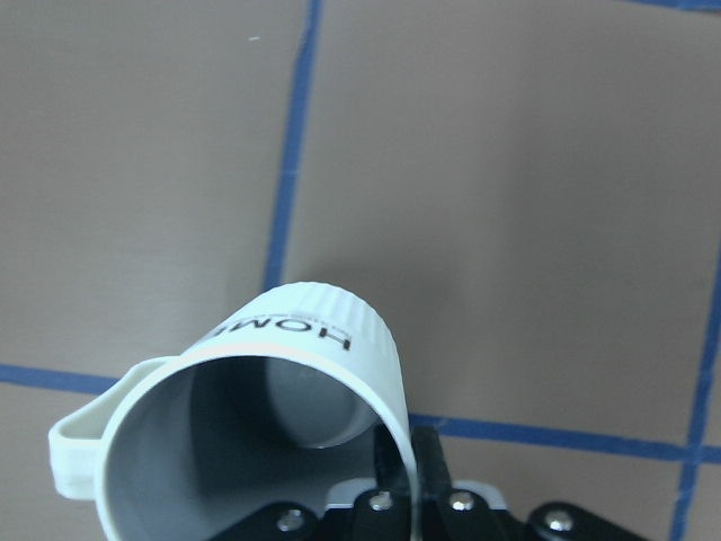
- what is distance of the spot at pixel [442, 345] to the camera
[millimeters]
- 279 millimeters
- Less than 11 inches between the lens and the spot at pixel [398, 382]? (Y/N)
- Y
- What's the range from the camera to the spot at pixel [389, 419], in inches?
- 5 inches
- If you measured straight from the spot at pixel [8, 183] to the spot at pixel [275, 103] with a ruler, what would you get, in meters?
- 0.14 meters
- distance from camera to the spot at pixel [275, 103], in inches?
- 11 inches
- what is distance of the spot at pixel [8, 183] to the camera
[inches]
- 11 inches
